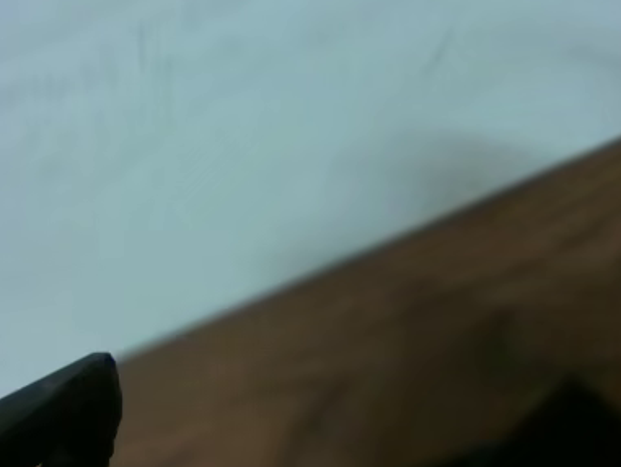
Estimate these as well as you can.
closer one? pixel [44, 67] / pixel [615, 227]
pixel [44, 67]
Any idea how far pixel [38, 350] is from pixel [51, 284] (centimetres)? Just the number.
4.9
Please estimate how far pixel [295, 260] lies from pixel [44, 67]. Give it in centimetres. Just the number.
13.6
Could you estimate how far pixel [520, 191] is from the camera (centimetres)? Just the number.
25.5
I'd like the distance from the camera to pixel [38, 350]. Give it in centimetres. Just the number.
28.2
